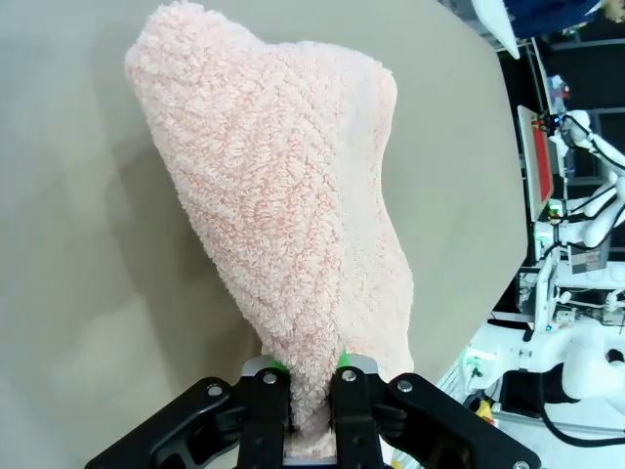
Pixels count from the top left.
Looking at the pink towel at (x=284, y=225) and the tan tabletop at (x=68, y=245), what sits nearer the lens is the pink towel.
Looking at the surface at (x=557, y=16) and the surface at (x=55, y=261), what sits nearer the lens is the surface at (x=55, y=261).
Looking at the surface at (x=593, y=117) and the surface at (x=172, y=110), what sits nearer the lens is the surface at (x=172, y=110).
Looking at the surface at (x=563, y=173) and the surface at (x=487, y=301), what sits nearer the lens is the surface at (x=487, y=301).
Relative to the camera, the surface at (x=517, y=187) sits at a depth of 81.9 cm.
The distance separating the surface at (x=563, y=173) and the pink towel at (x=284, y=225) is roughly 456.4 cm.
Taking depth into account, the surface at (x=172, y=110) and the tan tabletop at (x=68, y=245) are 10.7 cm apart.
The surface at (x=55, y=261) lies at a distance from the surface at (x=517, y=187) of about 96.3 cm.
